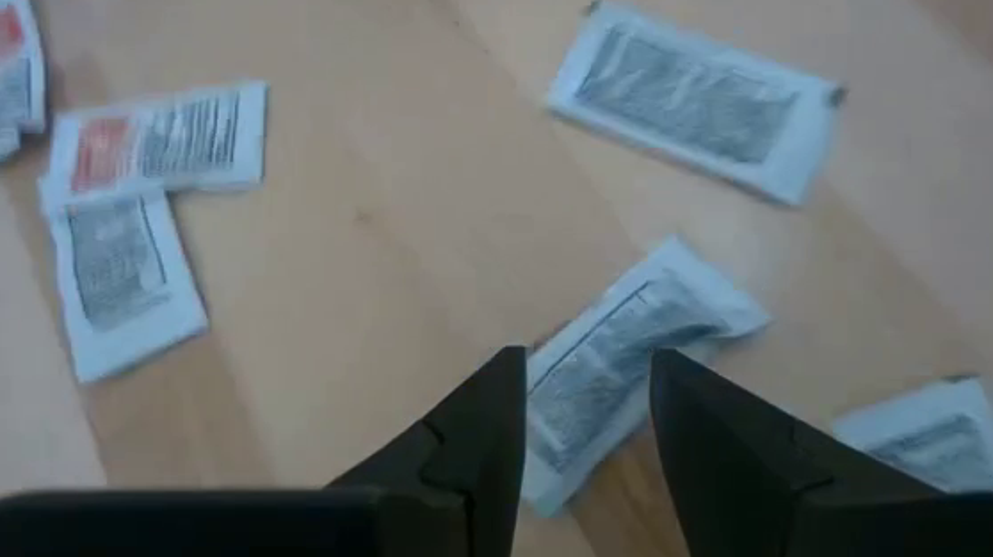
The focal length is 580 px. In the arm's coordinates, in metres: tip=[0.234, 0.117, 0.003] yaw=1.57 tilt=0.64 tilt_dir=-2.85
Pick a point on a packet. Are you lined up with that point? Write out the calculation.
Packet: pixel (579, 415)
Going straight down, the gripper lands at: (598, 373)
Gap right in the image ≈ -0.004 m
Gap up in the image ≈ -0.008 m
Image right, in the arm's axes = (cos(yaw), sin(yaw)) = (cos(1.57), sin(1.57)) = (0.001, 1.000)
Image up, in the arm's axes = (-sin(yaw), cos(yaw)) = (-1.000, 0.001)
Move = gap right · image right + gap up · image up = -0.004 · (0.001, 1.000) + (-0.008) · (-1.000, 0.001) = (0.008, -0.004) m
Target = tip + move = (0.234, 0.117) + (0.008, -0.004) = (0.242, 0.113) m
Length of the move = √(0.008² + (-0.004)²) = 0.009 m
Lined up (within 0.02 m)? 0.009 < 0.02, so yes
